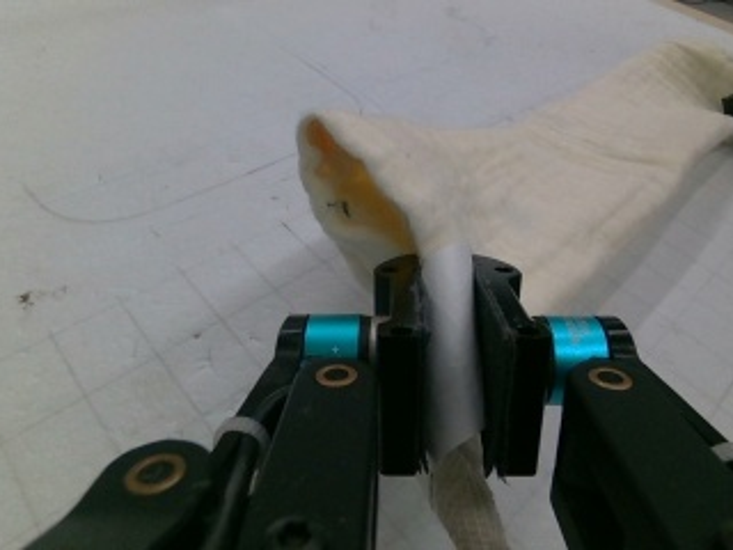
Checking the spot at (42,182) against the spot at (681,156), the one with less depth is the spot at (42,182).
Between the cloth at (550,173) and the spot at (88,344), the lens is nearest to the spot at (88,344).
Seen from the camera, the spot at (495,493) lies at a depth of 124 millimeters.
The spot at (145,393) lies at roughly 135 millimeters from the camera.
